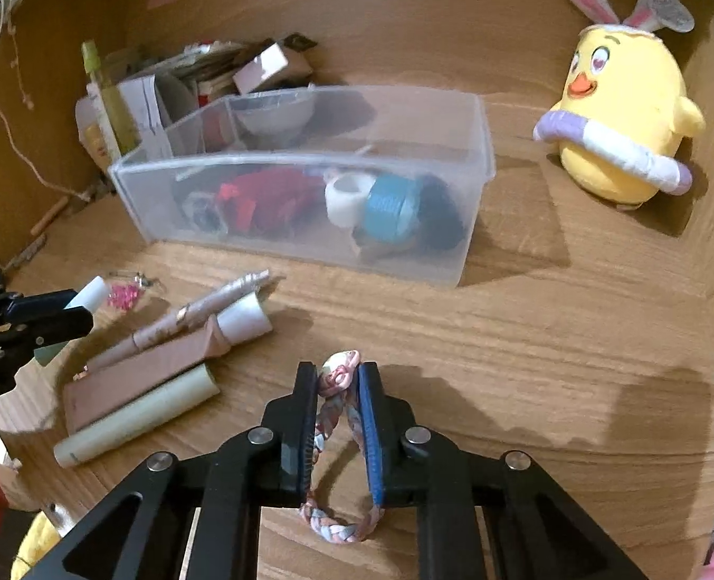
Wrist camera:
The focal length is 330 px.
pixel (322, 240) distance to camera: 185 mm
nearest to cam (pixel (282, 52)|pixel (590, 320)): Pixel (590, 320)
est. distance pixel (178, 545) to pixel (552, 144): 459 mm
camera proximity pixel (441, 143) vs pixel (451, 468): Pixel (451, 468)
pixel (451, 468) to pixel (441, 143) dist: 267 mm
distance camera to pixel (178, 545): 46 mm
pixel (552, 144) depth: 322 mm
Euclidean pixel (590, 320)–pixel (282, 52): 378 mm
